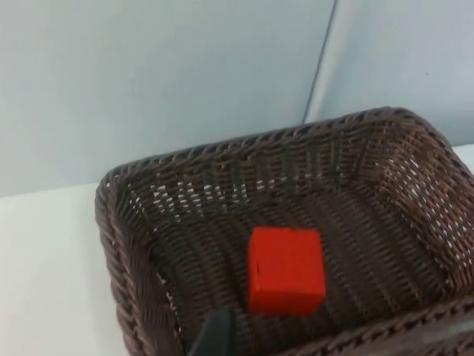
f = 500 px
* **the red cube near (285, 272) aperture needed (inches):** 2.0
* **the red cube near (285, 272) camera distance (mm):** 346
